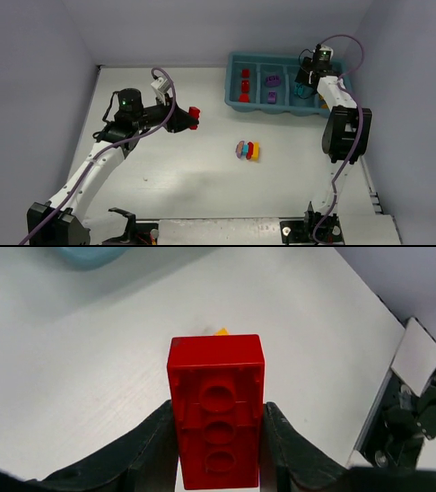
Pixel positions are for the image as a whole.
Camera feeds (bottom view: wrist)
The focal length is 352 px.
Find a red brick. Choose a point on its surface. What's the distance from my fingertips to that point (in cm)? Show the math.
Where the fingertips would meet: pixel (215, 410), depth ≈ 14.9 cm
Red brick: pixel (216, 409), depth ≈ 11.8 cm
Forward = object depth − fingertip depth = 11.8 − 14.9 = -3.1 cm
Right of the fingertips ≈ 0.1 cm
Down from the fingertips ≈ -0.4 cm
Total distance = √(forward² + right² + down²) = √((-3.1)² + 0.1² + (-0.4)²) = 3.1 cm
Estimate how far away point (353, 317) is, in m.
0.663
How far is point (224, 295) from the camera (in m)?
0.523
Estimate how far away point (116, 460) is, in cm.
8.5
